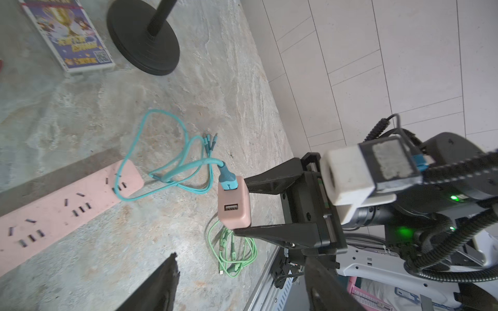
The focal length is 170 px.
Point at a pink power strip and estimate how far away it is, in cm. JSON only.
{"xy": [39, 224], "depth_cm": 17.0}
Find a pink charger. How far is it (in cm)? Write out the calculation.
Position in the image: (234, 204)
Edge pixels: (217, 203), (249, 201)
Apparent size = √((249 − 217)² + (203 − 201)²) = 32 px
Real size ≈ 2.8 cm
Depth = focal length × real size ÷ apparent size = 170 × 2.8 ÷ 32 = 14.9 cm
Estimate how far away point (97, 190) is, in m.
0.207
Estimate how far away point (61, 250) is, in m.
0.197
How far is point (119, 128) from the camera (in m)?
0.255
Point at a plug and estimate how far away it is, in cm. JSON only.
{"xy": [227, 179], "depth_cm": 15.2}
